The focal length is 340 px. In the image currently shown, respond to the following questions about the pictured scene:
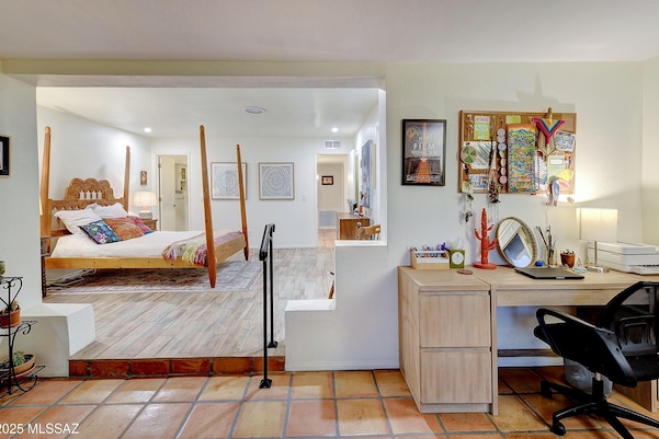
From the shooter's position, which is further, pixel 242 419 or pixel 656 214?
pixel 656 214

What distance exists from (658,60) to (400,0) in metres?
2.05

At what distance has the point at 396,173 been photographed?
96.9 inches

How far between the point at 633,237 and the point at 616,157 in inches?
24.0

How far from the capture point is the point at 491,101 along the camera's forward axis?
7.99 ft

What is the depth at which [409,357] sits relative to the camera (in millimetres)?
2198

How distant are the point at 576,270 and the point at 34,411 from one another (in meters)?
3.48

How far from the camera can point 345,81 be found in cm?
252

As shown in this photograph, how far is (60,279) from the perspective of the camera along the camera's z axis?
4.53 meters

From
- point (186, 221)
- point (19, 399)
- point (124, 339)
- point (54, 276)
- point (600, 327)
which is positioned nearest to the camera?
point (600, 327)

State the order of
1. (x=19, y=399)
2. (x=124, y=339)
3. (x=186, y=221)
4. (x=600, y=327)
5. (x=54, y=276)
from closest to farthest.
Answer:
(x=600, y=327) → (x=19, y=399) → (x=124, y=339) → (x=54, y=276) → (x=186, y=221)

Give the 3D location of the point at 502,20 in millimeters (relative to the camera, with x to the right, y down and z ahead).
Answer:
(960, -1105, 1832)

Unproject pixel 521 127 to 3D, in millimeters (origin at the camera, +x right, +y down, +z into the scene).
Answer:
(1405, -674, 2425)

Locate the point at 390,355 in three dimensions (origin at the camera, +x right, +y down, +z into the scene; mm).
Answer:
(457, 1009, 2494)

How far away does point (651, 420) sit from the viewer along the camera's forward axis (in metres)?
1.68

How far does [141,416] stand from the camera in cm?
198

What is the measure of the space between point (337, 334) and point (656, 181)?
2546mm

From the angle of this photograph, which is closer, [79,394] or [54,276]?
[79,394]

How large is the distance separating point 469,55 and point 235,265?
14.2ft

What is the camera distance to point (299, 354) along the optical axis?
8.07ft

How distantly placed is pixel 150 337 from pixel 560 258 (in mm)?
3204

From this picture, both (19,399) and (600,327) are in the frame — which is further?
(19,399)

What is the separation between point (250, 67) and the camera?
7.91ft
